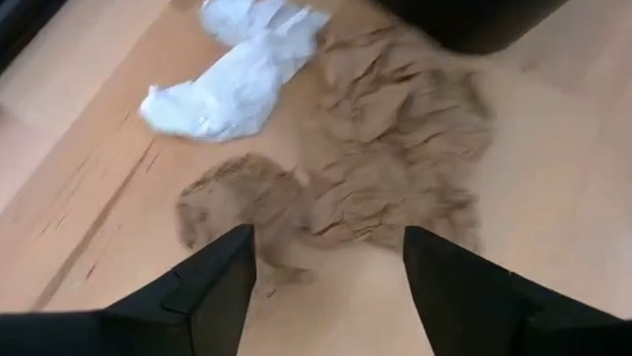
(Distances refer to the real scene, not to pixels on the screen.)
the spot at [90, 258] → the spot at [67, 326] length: 17 cm
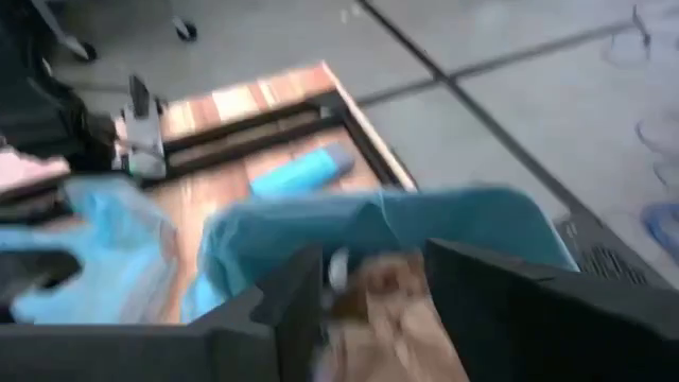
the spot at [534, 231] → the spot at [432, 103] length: 172 cm
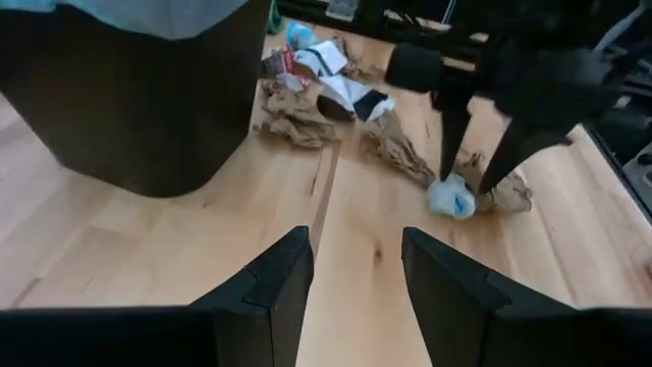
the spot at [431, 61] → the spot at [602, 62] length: 10 cm
